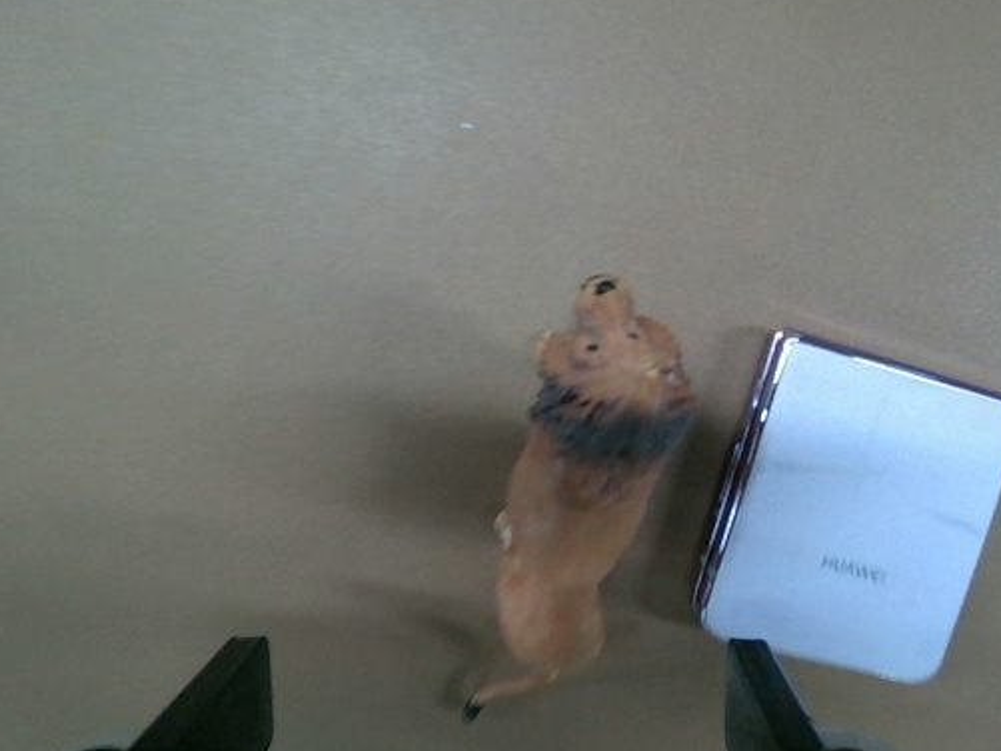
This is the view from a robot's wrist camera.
To fit around the phone near x=870, y=460, the fingers should spread 7.4 cm.
In this image, the depth of the phone near x=870, y=460 is roughly 20.7 cm.
